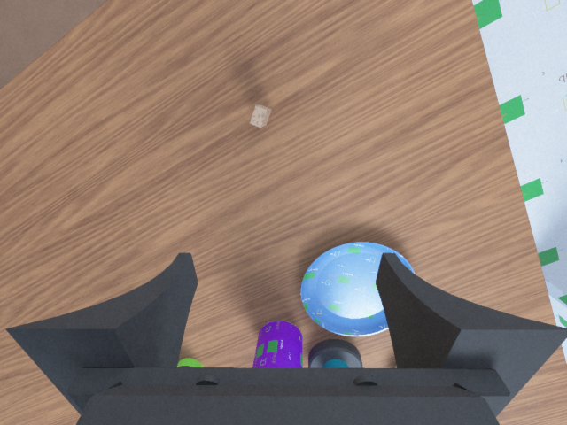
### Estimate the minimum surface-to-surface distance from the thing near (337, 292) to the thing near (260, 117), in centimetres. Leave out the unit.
18.3

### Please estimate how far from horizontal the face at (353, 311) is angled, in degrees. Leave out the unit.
0

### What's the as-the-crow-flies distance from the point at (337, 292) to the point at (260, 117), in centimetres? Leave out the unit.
27.8

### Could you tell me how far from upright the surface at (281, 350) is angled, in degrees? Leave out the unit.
0

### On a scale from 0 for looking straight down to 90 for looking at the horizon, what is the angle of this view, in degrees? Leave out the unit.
22

